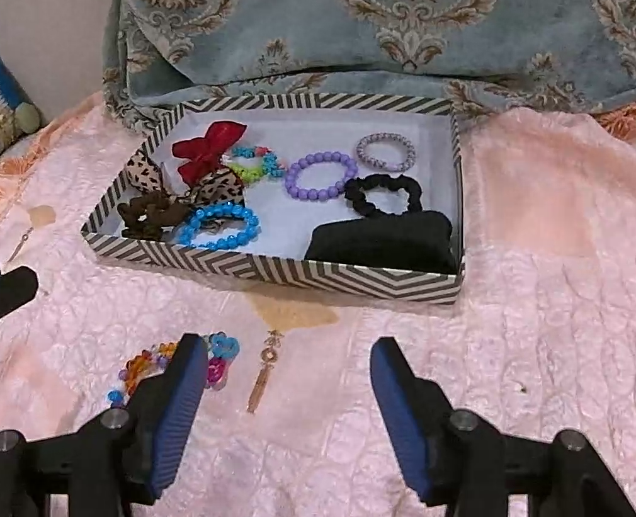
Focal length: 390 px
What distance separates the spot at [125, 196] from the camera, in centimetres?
36.3
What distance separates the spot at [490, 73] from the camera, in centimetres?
38.1
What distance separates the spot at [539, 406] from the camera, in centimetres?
19.8
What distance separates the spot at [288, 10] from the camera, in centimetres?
40.0
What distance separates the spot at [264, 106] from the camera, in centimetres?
41.9
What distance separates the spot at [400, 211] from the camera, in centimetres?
31.8
